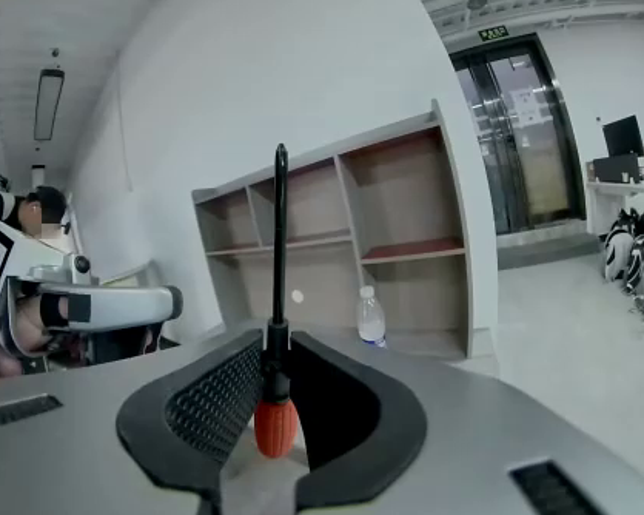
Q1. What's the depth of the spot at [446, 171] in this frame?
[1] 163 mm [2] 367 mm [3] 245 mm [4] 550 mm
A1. [4]

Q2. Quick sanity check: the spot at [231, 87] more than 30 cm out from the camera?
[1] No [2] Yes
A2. [2]

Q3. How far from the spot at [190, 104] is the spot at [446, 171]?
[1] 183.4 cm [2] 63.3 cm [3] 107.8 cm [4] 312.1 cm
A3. [3]

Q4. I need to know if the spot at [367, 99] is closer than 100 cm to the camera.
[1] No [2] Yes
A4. [2]

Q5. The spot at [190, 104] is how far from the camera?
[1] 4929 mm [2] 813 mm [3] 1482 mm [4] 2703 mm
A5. [2]

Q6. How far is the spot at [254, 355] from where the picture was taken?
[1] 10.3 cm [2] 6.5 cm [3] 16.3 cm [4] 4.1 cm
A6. [1]

